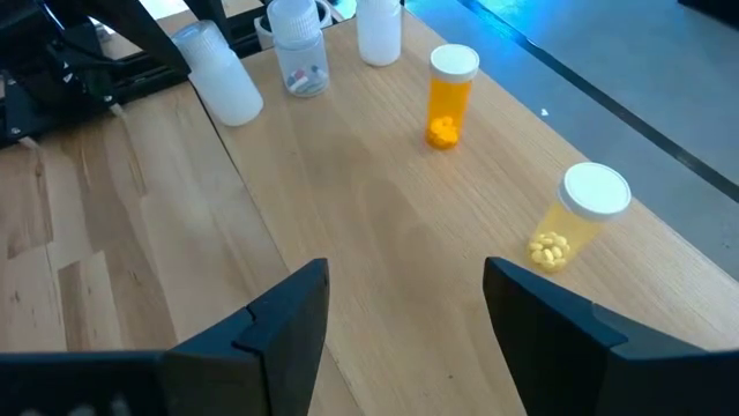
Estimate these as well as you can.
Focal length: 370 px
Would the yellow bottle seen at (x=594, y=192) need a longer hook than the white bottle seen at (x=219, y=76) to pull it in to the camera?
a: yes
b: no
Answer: b
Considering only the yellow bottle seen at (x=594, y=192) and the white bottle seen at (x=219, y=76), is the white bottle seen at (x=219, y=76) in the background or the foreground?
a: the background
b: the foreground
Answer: a
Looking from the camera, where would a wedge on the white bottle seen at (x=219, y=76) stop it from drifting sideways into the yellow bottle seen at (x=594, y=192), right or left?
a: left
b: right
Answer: b
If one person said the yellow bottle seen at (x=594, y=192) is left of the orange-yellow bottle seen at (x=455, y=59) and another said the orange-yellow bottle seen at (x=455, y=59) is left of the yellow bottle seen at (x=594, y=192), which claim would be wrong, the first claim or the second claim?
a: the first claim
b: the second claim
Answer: a
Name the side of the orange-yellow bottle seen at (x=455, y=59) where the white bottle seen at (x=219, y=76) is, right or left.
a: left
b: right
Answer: a
